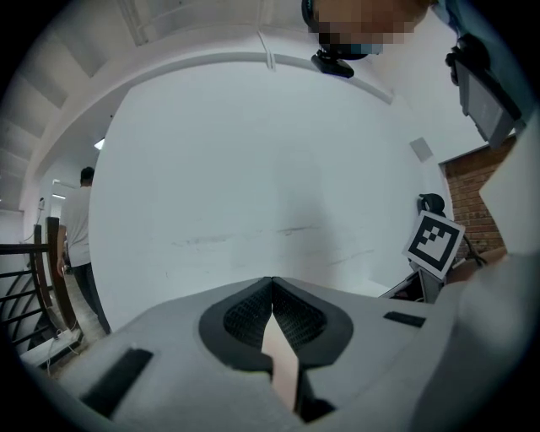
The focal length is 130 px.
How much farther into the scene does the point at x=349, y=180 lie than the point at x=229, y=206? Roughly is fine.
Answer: Along the optical axis, the point at x=349, y=180 is offset behind the point at x=229, y=206 by 4 in.
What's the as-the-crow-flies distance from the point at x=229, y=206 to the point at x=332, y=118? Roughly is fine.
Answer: The Euclidean distance from the point at x=229, y=206 to the point at x=332, y=118 measures 27 in.
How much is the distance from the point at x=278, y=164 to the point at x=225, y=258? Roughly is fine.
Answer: The 3D distance between the point at x=278, y=164 and the point at x=225, y=258 comes to 15 in.
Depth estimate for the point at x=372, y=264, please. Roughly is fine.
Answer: Seen from the camera, the point at x=372, y=264 lies at a depth of 19 in.
